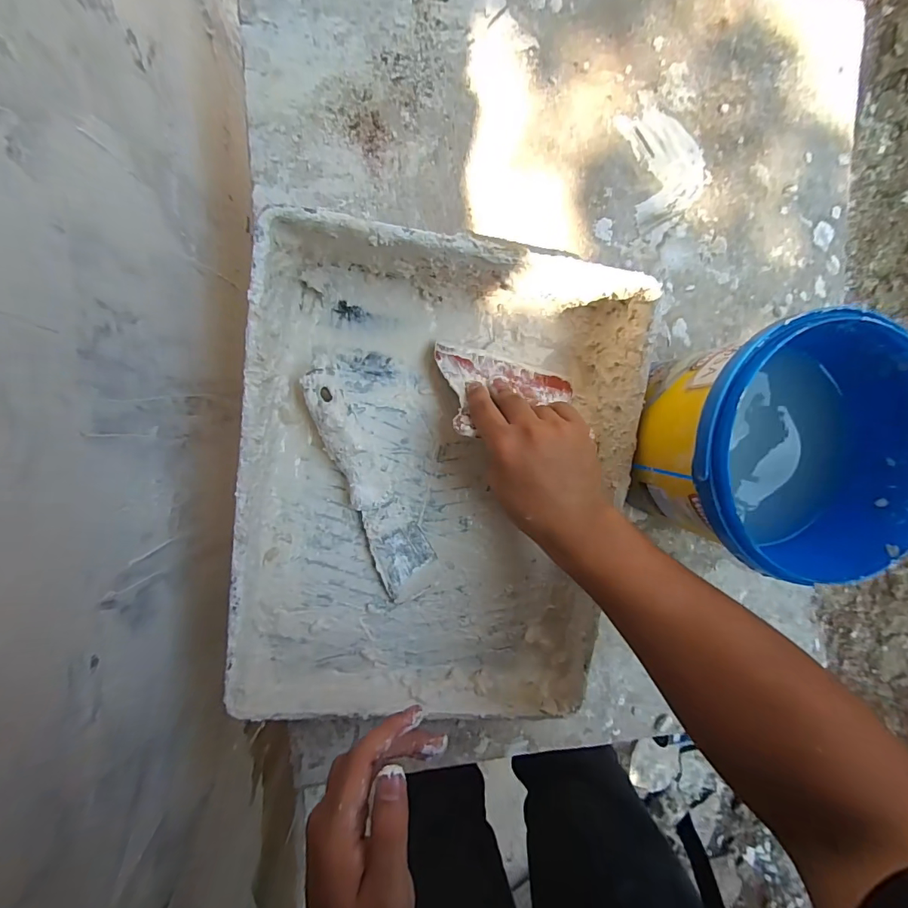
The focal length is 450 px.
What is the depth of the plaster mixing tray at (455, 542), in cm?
35.7
